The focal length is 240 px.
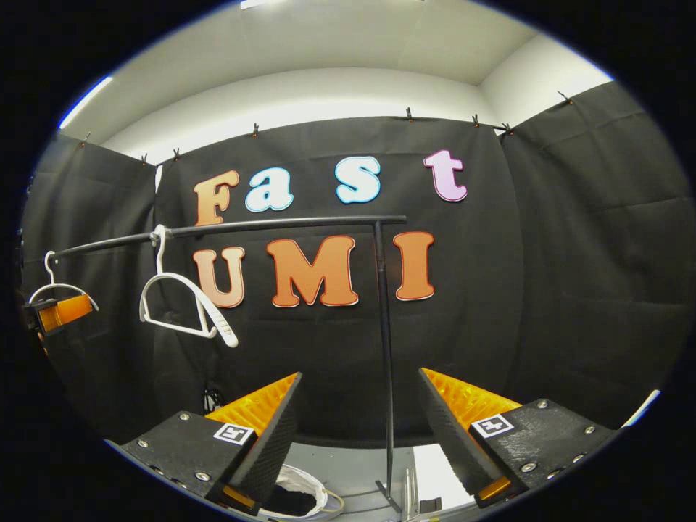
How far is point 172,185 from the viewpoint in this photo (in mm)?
1055

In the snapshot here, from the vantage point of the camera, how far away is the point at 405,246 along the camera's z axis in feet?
3.22

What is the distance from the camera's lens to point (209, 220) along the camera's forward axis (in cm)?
105.7

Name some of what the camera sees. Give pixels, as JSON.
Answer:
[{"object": "hamper", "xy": [317, 497]}, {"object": "white sheet", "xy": [435, 471]}, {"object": "dark clothes", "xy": [287, 500]}, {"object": "hangers", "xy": [221, 326]}]

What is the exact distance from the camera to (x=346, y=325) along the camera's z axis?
3.209ft

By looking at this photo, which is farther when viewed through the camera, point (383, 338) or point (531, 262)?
point (531, 262)

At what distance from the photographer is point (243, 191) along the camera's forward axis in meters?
1.05

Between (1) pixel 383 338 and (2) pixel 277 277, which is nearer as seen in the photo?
(1) pixel 383 338

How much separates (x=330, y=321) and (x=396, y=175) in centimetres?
81.2

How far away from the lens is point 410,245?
0.98m

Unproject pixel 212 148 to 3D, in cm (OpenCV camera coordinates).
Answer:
(-84.4, -79.6, 108.3)

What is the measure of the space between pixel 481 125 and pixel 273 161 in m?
1.23

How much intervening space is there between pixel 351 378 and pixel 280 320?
0.46 metres

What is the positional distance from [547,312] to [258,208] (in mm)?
1584

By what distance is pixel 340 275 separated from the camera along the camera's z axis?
0.98 metres

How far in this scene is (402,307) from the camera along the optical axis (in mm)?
970

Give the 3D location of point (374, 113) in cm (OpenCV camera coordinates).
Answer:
(14.2, -94.6, 104.7)
